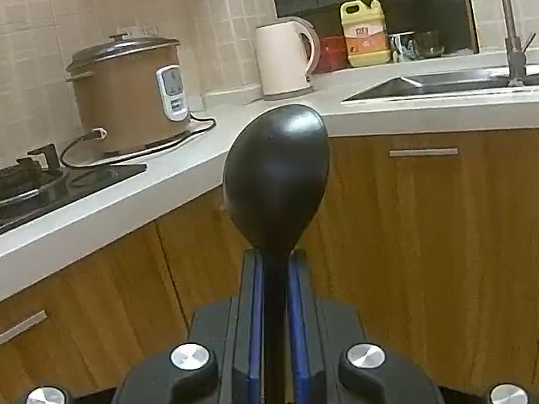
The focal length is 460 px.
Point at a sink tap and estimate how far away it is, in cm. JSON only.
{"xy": [516, 52], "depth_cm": 107.3}
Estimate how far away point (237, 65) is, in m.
1.481
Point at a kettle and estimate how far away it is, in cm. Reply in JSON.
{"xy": [283, 61], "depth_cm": 139.9}
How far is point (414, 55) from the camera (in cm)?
143.9
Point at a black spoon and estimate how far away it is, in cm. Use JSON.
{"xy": [278, 164], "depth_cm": 13.7}
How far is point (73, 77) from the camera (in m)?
0.964
